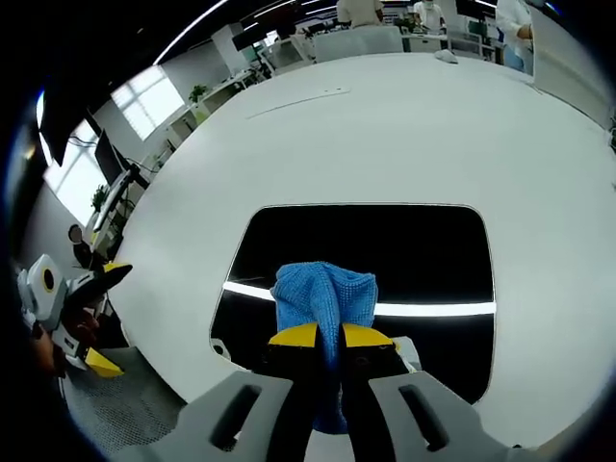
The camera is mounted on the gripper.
Q1. What is the depth value of point (251, 294)? Use m. Return JSON.
A1. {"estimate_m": 0.168}

Q2. Find the real distance, not the image one, between point (298, 328) and point (418, 126). Use m. Return JSON.
A2. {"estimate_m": 0.285}

Q3. I'm trying to figure out how much farther back point (168, 108) is than point (438, 89). Any idea? Use m. Return JSON.
A3. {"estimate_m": 2.970}

Q4. Tell me the distance from the viewpoint to point (418, 126). Use m. Return JSON.
A4. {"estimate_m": 0.232}

Q5. Which one is deeper in the image, point (298, 328) or point (166, 157)? Return JSON.
A5. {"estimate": "point (166, 157)"}

Q6. Estimate how far from the lens point (440, 190) is. Use m. Return JSON.
A6. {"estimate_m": 0.170}

Q7. How far apart, point to point, are point (438, 89) and point (166, 157)? Use m. Return JSON.
A7. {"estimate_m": 5.462}

